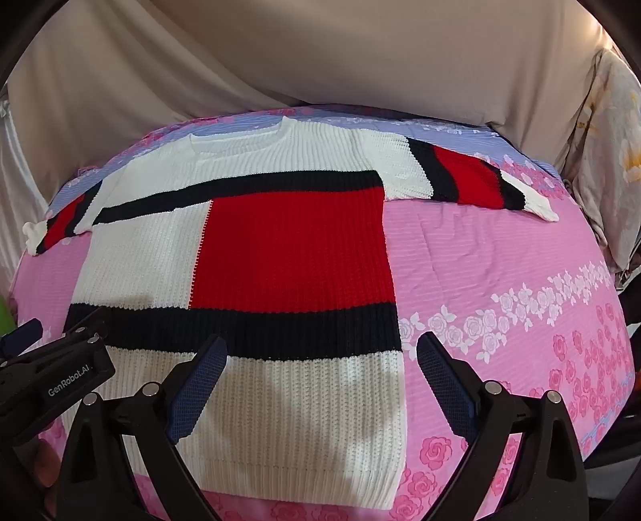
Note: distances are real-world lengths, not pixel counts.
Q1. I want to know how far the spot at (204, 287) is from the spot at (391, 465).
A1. 24.9 centimetres

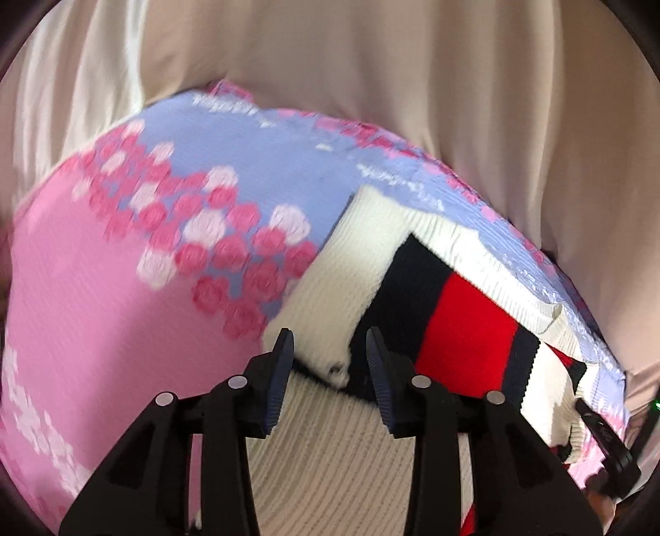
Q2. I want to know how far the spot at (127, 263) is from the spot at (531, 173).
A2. 49.7 centimetres

